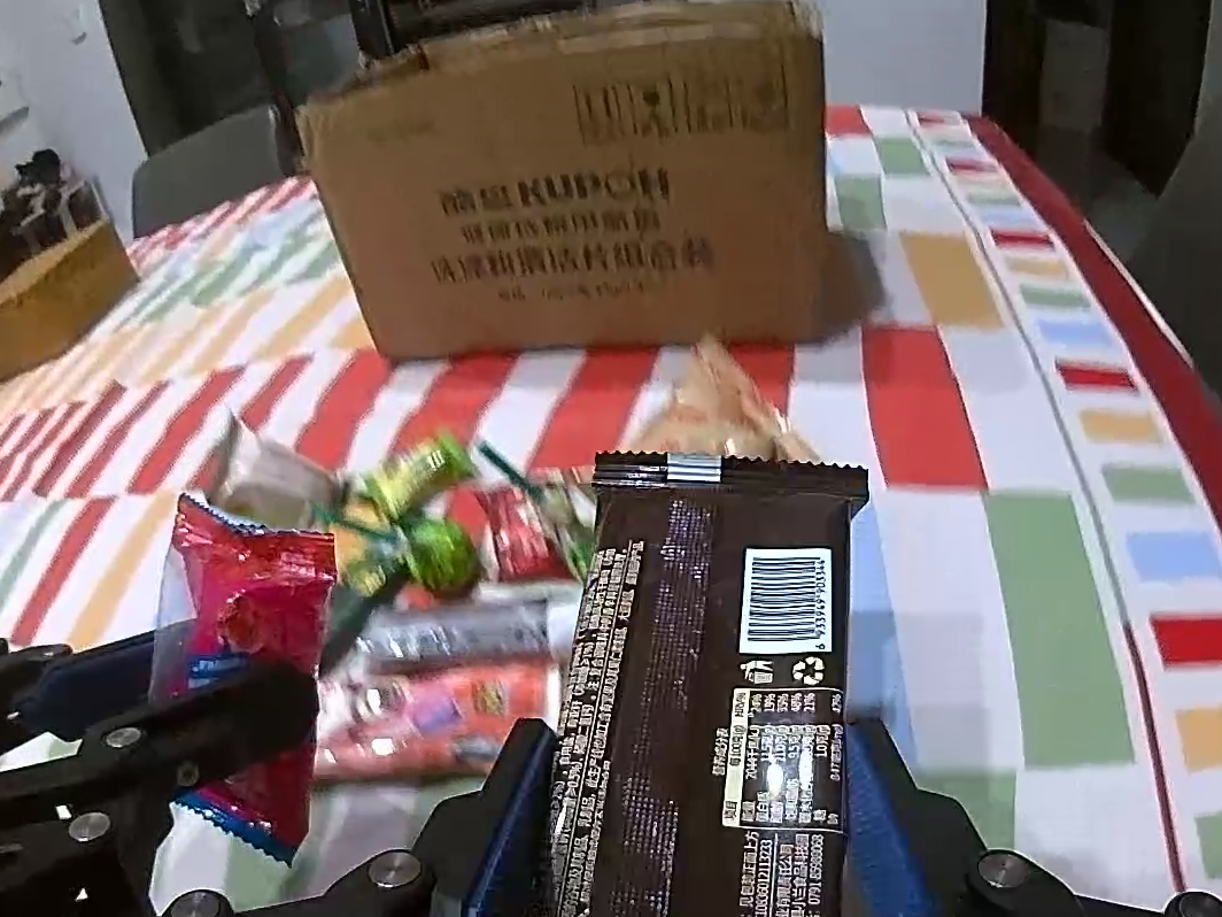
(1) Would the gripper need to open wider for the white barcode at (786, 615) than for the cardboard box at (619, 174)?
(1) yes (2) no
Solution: (2) no
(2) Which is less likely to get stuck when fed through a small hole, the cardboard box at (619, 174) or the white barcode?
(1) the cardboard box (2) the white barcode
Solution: (2) the white barcode
